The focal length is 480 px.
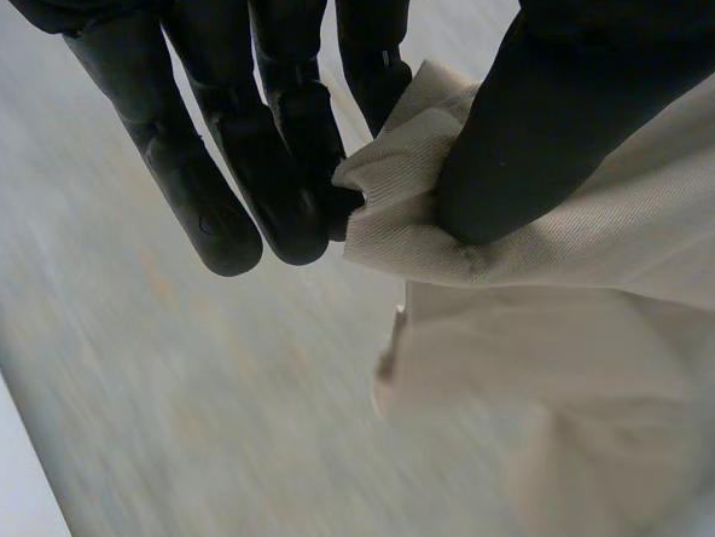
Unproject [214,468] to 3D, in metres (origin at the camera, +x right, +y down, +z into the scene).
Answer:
(-0.173, 0.241, 0.569)

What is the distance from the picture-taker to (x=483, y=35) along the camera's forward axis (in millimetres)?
706

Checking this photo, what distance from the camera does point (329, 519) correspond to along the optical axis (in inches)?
21.72

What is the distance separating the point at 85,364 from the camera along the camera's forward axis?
0.602m

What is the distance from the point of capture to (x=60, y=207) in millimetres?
653

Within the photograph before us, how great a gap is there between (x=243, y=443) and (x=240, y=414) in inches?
1.35

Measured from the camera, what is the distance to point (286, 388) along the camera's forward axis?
589mm

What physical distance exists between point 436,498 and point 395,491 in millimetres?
49

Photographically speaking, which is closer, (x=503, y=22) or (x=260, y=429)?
(x=260, y=429)

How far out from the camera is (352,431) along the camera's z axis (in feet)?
1.886

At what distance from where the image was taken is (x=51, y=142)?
2.218ft

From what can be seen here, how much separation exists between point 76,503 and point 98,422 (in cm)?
9.4

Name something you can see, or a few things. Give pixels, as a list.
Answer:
- shorts (571, 336)

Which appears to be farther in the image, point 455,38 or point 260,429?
point 455,38

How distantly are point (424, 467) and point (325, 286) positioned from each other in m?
0.252

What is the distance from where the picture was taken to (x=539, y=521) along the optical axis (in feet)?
1.790

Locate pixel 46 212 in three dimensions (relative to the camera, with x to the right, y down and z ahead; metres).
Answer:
(-0.433, -0.078, 0.652)
